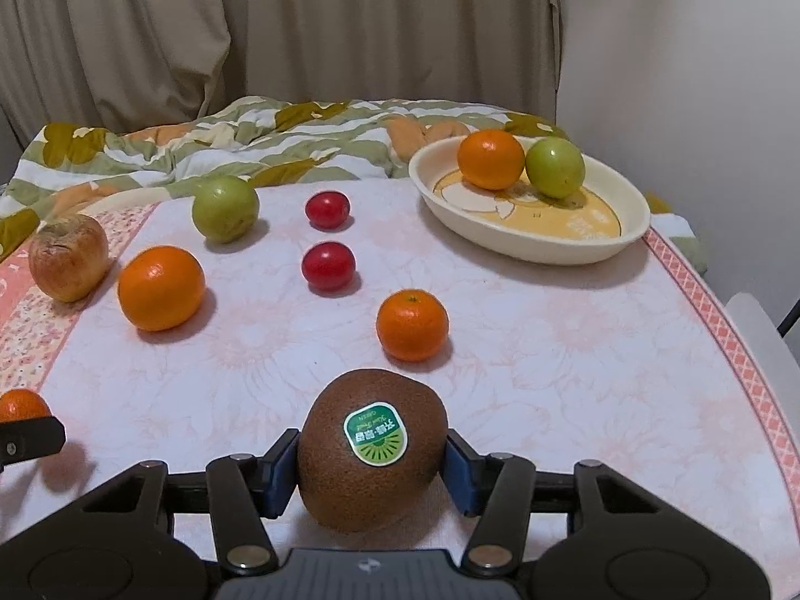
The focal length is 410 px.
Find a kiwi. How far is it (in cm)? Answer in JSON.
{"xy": [371, 447], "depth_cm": 11.6}
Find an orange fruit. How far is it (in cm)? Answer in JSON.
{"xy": [491, 159], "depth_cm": 30.7}
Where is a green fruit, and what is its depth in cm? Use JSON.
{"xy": [555, 167], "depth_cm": 29.7}
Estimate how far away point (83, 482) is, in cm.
17.0
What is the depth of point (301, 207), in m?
0.337
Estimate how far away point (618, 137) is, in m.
0.855
